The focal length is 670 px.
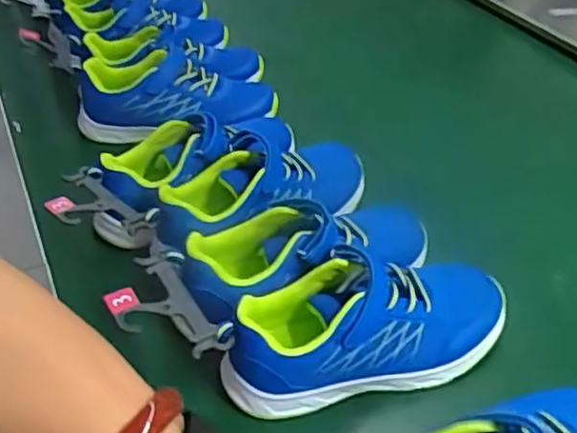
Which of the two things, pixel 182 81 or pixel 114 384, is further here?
pixel 182 81

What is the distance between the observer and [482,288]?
57.2 cm

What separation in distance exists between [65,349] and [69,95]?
2.086 feet

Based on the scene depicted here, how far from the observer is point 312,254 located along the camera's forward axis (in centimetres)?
54.6

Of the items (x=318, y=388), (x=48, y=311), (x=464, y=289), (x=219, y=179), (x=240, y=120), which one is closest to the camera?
(x=48, y=311)

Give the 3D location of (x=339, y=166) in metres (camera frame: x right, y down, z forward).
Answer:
(0.053, -0.053, 0.707)

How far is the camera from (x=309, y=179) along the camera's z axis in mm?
676

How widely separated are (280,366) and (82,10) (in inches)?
26.24

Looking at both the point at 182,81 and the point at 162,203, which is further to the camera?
the point at 182,81

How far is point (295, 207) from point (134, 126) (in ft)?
0.978

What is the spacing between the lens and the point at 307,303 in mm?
543

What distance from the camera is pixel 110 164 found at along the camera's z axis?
2.086ft

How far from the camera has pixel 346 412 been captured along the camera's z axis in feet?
1.772

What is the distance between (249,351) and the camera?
490mm

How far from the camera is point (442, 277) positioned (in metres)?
0.579

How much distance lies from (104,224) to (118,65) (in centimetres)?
25.7

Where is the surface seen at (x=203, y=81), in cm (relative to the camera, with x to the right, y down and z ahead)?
(-10.2, -16.2, 78.7)

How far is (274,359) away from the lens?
493 millimetres

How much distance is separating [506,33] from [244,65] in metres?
0.474

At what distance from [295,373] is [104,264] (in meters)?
0.259

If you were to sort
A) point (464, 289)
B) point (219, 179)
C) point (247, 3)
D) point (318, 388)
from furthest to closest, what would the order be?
point (247, 3) > point (219, 179) > point (464, 289) > point (318, 388)

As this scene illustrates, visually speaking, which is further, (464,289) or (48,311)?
(464,289)

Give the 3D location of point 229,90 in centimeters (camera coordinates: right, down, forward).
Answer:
(-7.2, -15.6, 81.6)
